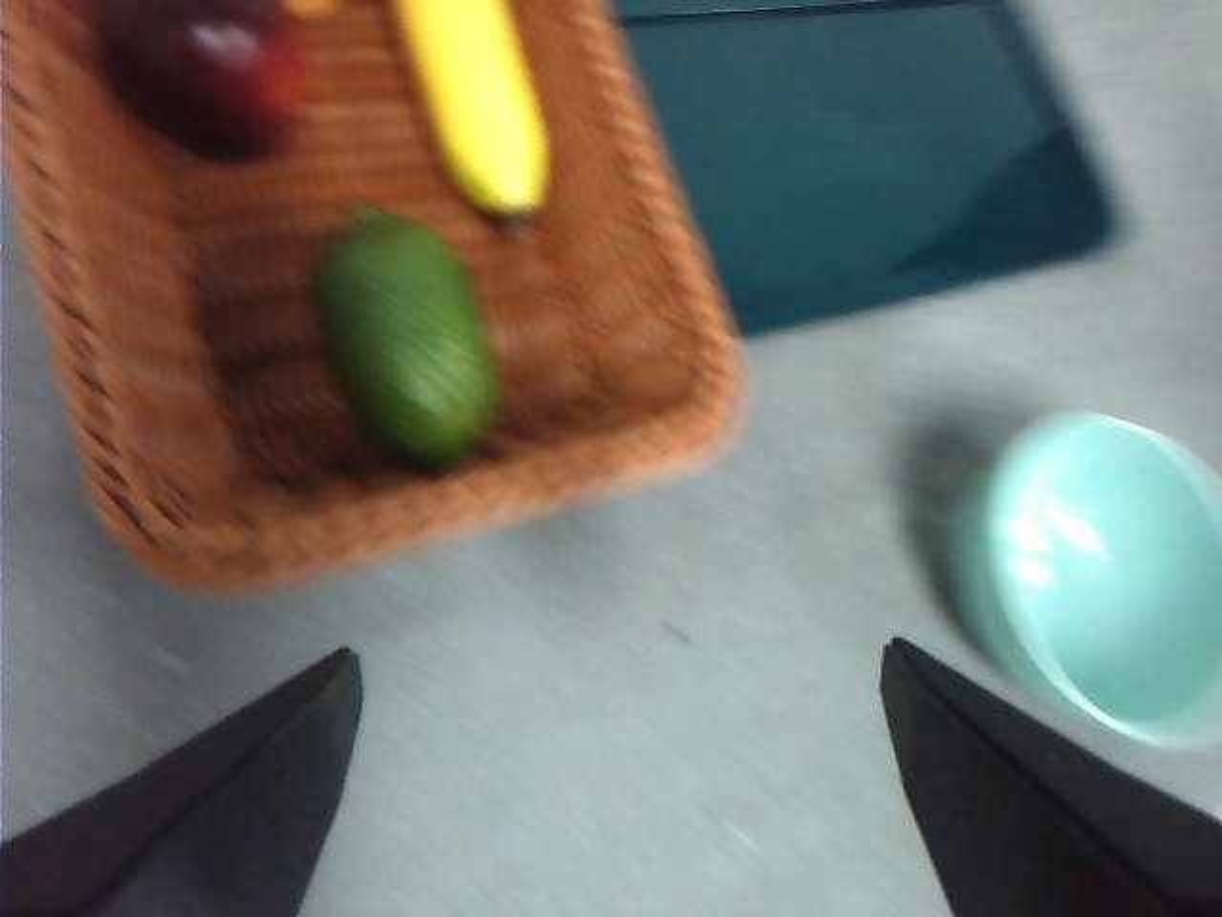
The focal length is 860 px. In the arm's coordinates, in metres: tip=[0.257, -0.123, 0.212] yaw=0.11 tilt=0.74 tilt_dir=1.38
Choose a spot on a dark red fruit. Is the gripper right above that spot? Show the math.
Dark red fruit: pixel (209, 73)
Where the gripper would land: (484, 729)
Error right in the image ≈ -0.101 m
Error up in the image ≈ 0.189 m
Image right, in the arm's axes = (cos(yaw), sin(yaw)) = (cos(0.11), sin(0.11)) = (0.994, 0.110)
Image up, in the arm's axes = (-sin(yaw), cos(yaw)) = (-0.110, 0.994)
Move = error right × image right + error up × image up = -0.101 × (0.994, 0.110) + 0.189 × (-0.110, 0.994) = (-0.121, 0.177) m
Target = tip + move = (0.257, -0.123) + (-0.121, 0.177) = (0.136, 0.054) m
Length of the move = √((-0.121)² + 0.177²) = 0.214 m
Lined up (within 0.02 m)? 0.214 ≥ 0.02, so no
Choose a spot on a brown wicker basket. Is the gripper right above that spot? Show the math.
Brown wicker basket: pixel (419, 516)
Where the gripper would land: (484, 729)
Error right in the image ≈ -0.028 m
Error up in the image ≈ 0.056 m
Image right, in the arm's axes = (cos(yaw), sin(yaw)) = (cos(0.11), sin(0.11)) = (0.994, 0.110)
Image up, in the arm's axes = (-sin(yaw), cos(yaw)) = (-0.110, 0.994)
Move = error right × image right + error up × image up = -0.028 × (0.994, 0.110) + 0.056 × (-0.110, 0.994) = (-0.034, 0.053) m
Target = tip + move = (0.257, -0.123) + (-0.034, 0.053) = (0.223, -0.070) m
Length of the move = √((-0.034)² + 0.053²) = 0.063 m
Lined up (within 0.02 m)? 0.063 ≥ 0.02, so no
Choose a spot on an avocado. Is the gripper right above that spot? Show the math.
Avocado: pixel (403, 337)
Where the gripper would land: (484, 729)
Error right in the image ≈ -0.037 m
Error up in the image ≈ 0.111 m
Image right, in the arm's axes = (cos(yaw), sin(yaw)) = (cos(0.11), sin(0.11)) = (0.994, 0.110)
Image up, in the arm's axes = (-sin(yaw), cos(yaw)) = (-0.110, 0.994)
Move = error right × image right + error up × image up = -0.037 × (0.994, 0.110) + 0.111 × (-0.110, 0.994) = (-0.049, 0.106) m
Target = tip + move = (0.257, -0.123) + (-0.049, 0.106) = (0.208, -0.017) m
Length of the move = √((-0.049)² + 0.106²) = 0.117 m
Lined up (within 0.02 m)? 0.117 ≥ 0.02, so no
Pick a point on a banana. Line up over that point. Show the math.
Banana: pixel (472, 98)
Where the gripper would land: (484, 729)
Error right in the image ≈ -0.020 m
Error up in the image ≈ 0.211 m
Image right, in the arm's axes = (cos(yaw), sin(yaw)) = (cos(0.11), sin(0.11)) = (0.994, 0.110)
Image up, in the arm's axes = (-sin(yaw), cos(yaw)) = (-0.110, 0.994)
Move = error right × image right + error up × image up = -0.020 × (0.994, 0.110) + 0.211 × (-0.110, 0.994) = (-0.043, 0.208) m
Target = tip + move = (0.257, -0.123) + (-0.043, 0.208) = (0.214, 0.085) m
Length of the move = √((-0.043)² + 0.208²) = 0.212 m
Already lined up (within 0.02 m)? 0.212 ≥ 0.02, so no
